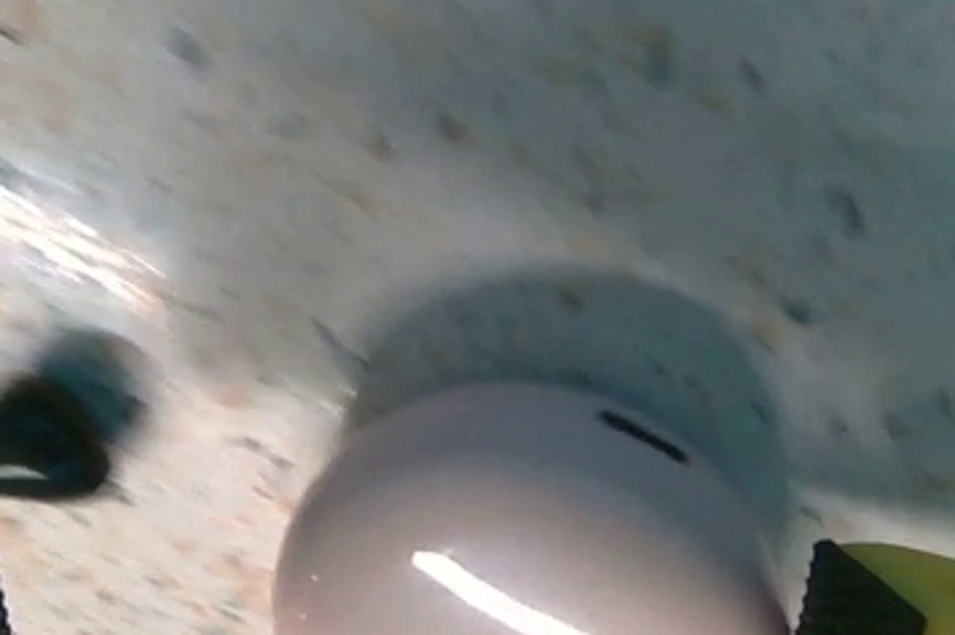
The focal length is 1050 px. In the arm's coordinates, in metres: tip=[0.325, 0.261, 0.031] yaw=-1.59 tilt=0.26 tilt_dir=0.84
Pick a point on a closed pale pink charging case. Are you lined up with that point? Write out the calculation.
Closed pale pink charging case: pixel (532, 612)
Where the gripper would land: (406, 576)
Offset right in the picture ≈ 0.012 m
Offset up in the picture ≈ -0.001 m
Picture right, in the arm's axes = (cos(yaw), sin(yaw)) = (cos(-1.59), sin(-1.59)) = (-0.019, -1.000)
Picture up, in the arm's axes = (-sin(yaw), cos(yaw)) = (1.000, -0.019)
Move = offset right × picture right + offset up × picture up = 0.012 × (-0.019, -1.000) + (-0.001) × (1.000, -0.019) = (-0.001, -0.012) m
New position = tip + move = (0.325, 0.261) + (-0.001, -0.012) = (0.324, 0.249) m
Length of the move = √((-0.001)² + (-0.012)²) = 0.012 m
Lined up (within 0.02 m)? 0.012 < 0.02, so yes
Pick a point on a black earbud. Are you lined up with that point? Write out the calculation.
Black earbud: pixel (22, 438)
Where the gripper would land: (406, 576)
Offset right in the picture ≈ -0.043 m
Offset up in the picture ≈ 0.005 m
Picture right, in the arm's axes = (cos(yaw), sin(yaw)) = (cos(-1.59), sin(-1.59)) = (-0.019, -1.000)
Picture up, in the arm's axes = (-sin(yaw), cos(yaw)) = (1.000, -0.019)
Move = offset right × picture right + offset up × picture up = -0.043 × (-0.019, -1.000) + 0.005 × (1.000, -0.019) = (0.006, 0.043) m
New position = tip + move = (0.325, 0.261) + (0.006, 0.043) = (0.331, 0.304) m
Length of the move = √(0.006² + 0.043²) = 0.043 m
Lined up (within 0.02 m)? 0.043 ≥ 0.02, so no
